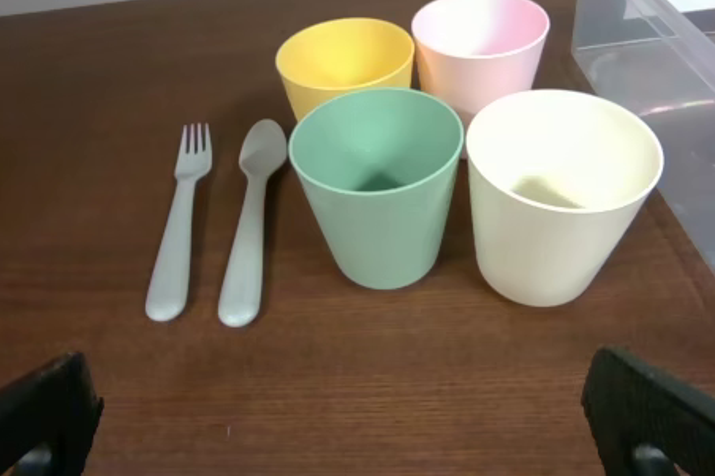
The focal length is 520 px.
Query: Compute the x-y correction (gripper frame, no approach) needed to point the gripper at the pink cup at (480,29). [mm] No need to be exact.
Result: 83 mm to the right; 25 mm up.
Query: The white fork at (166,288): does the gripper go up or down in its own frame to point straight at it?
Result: Down.
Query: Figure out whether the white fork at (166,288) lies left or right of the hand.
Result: Left.
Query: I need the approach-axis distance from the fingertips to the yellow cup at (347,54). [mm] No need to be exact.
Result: About 255 mm.
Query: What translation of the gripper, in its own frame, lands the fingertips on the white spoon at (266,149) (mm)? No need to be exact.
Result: 56 mm to the left; 56 mm down; 264 mm forward.
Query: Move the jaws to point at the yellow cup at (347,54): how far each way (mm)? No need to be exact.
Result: 0 mm to the right; 11 mm up.
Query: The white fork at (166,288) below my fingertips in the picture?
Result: No.
